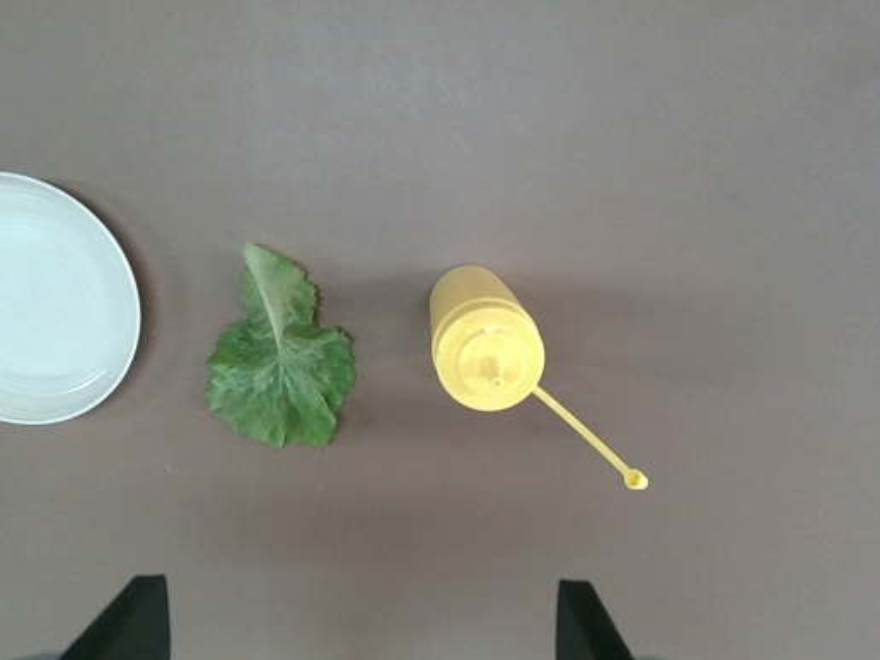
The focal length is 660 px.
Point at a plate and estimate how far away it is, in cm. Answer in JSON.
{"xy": [9, 289], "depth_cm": 52.5}
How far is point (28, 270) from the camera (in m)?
0.521
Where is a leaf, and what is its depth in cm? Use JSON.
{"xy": [282, 377], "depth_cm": 52.9}
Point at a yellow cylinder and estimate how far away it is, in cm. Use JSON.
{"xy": [486, 343], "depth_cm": 36.3}
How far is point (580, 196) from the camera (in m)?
0.507
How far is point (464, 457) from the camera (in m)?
0.566
